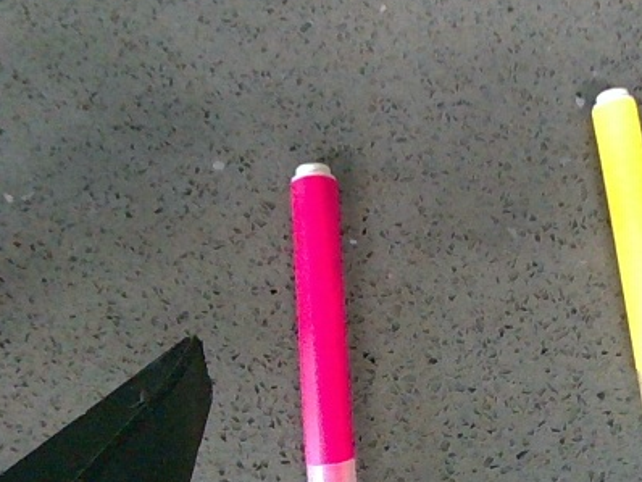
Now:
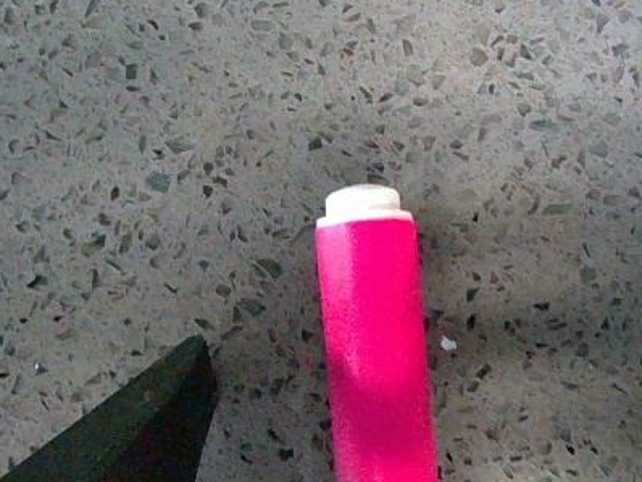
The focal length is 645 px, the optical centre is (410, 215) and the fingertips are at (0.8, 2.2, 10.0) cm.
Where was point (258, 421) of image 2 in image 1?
[261, 276]
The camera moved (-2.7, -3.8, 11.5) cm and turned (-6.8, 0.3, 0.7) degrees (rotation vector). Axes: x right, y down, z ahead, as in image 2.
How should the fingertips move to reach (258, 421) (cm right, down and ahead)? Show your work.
Same point in image 1: (261, 276)
Lens distortion: small
Without the rotation = (261, 276) rotated by (6.8, -0.3, -0.7) degrees = (258, 201)
Parallax in y = 201 - 421 = -220 px
Pixels from centre = 201 - 215 = -14 px
Depth = (focal length * move down - pixels from centre * move ahead) / parallax = (645 * (-3.8) - (-14) * 11.5) / (-220) = (-2451 - (-161)) / (-220) = -2290 / (-220) = 10.4 cm
Right of the camera = (x - centre x) * depth / focal length = (258 - 410) * 10.4 / 645 = -2.5 cm
Down from the camera = (y - centre y) * depth / focal length = (421 - 215) * 10.4 / 645 = 3.3 cm
Offset = (right, down, depth) - fingertips = (-2.5, 3.3, 10.4) - (0.8, 2.2, 10.0) = (-3.3, 1.1, 0.4) cm
If I closed now, would that point be between the fingertips? maybe
